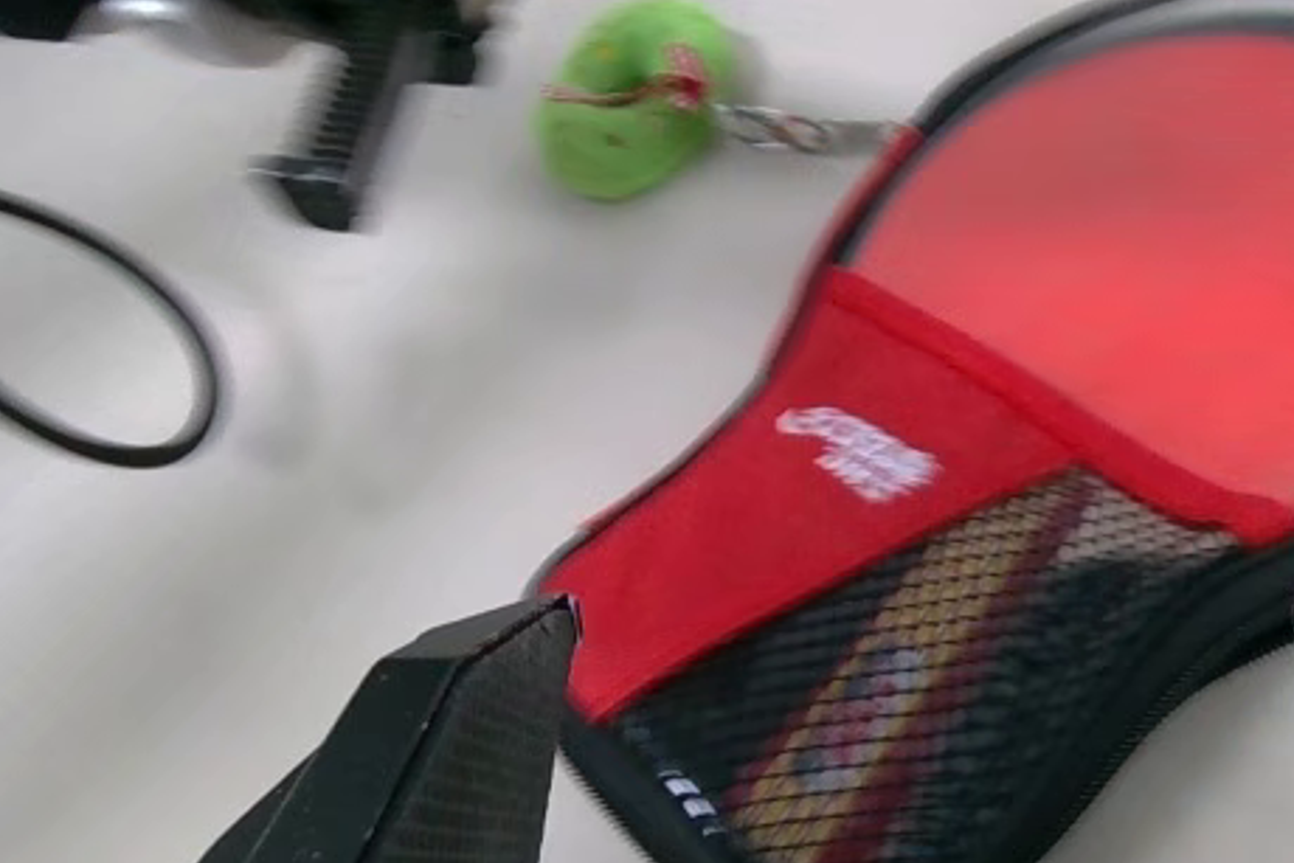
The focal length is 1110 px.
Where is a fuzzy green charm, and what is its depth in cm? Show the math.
Pixel: (623, 116)
Opposite edges: (577, 193), (702, 6)
Size in pixels = √((702 - 577)² + (193 - 6)²) = 225 px
True size ≈ 6.9 cm
Distance = focal length · true size / size in pixels = 1110 · 6.9 / 225 = 34.0 cm
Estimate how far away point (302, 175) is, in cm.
19.8
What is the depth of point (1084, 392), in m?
0.24
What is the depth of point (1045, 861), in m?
0.21
